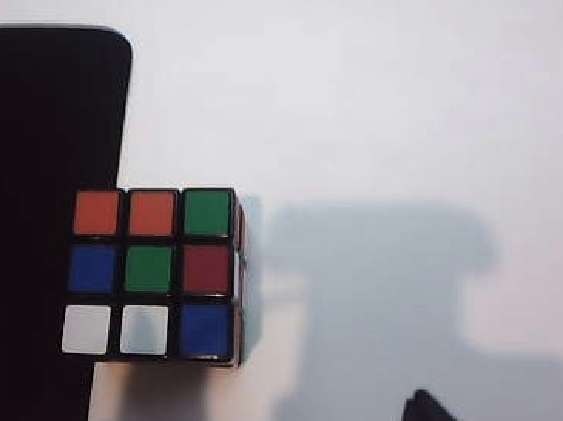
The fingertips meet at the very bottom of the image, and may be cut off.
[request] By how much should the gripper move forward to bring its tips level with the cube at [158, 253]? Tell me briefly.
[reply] 0.117 m from the fingertips.
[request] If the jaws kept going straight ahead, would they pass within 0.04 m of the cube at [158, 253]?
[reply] no
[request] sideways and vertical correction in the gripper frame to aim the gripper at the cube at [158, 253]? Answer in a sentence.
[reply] Shift 0.012 m to the left and 0.071 m down.
